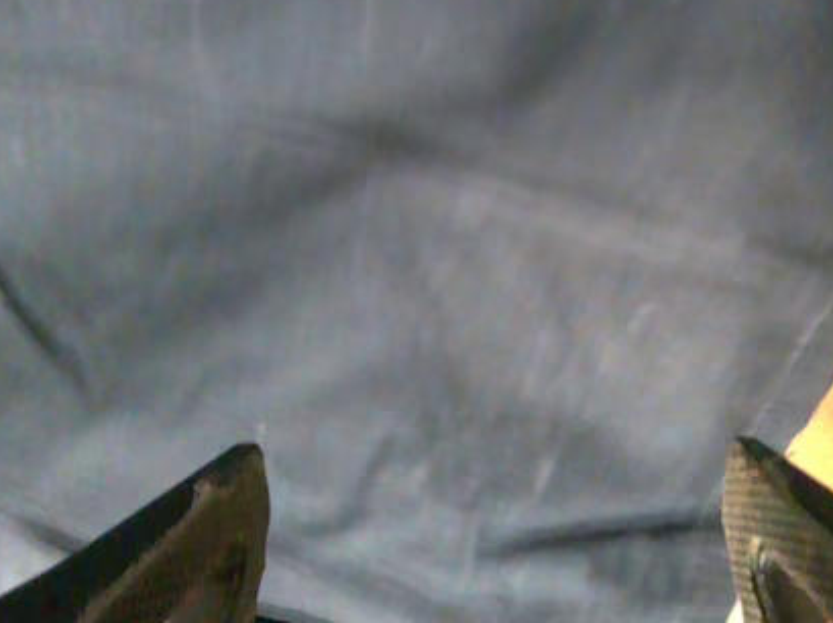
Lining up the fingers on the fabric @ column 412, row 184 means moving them 1.9 centimetres to the left and 2.0 centimetres up.
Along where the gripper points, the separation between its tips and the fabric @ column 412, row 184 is 8.0 centimetres.
